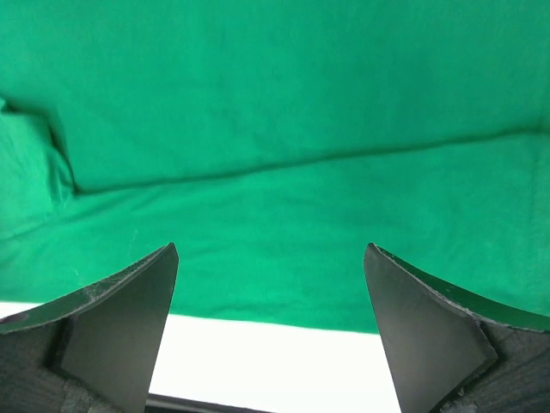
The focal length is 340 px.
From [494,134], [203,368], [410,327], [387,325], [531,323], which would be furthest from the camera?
[203,368]

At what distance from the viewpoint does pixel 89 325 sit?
8.0 cm

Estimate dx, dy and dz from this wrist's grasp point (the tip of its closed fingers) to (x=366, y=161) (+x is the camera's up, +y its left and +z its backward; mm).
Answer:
(52, -66, -83)

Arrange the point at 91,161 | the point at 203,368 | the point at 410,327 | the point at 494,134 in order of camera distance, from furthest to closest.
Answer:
the point at 203,368, the point at 91,161, the point at 494,134, the point at 410,327

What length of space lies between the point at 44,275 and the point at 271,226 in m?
0.273

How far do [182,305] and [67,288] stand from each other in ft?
0.462

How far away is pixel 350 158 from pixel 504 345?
185 mm

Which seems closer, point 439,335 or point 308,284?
point 439,335

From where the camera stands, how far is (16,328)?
0.065m

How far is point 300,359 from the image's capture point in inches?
11.56

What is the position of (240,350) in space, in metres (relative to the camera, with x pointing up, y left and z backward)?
(-0.133, 0.031, -0.311)

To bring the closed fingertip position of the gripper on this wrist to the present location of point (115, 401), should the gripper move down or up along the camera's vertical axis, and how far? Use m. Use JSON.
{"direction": "down", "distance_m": 0.033}

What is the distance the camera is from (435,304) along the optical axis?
0.279 feet

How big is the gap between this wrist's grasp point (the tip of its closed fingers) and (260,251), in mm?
128

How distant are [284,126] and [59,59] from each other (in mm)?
206

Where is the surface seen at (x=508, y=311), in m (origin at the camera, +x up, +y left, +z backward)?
(-0.024, -0.055, -0.077)

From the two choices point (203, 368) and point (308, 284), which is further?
point (203, 368)

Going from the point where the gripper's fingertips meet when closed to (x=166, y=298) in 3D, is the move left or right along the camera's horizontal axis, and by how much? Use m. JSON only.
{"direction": "left", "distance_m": 0.042}

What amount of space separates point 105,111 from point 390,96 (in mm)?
229

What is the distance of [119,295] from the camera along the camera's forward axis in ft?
0.312

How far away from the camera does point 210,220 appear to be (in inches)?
11.11

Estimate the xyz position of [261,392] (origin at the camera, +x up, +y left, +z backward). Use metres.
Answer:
(-0.176, 0.011, -0.318)

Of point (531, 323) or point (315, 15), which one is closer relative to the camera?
point (531, 323)

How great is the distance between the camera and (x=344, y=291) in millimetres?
264

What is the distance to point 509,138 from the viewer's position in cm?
20.0

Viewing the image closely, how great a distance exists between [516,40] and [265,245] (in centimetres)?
20.8

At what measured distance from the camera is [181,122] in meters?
0.266
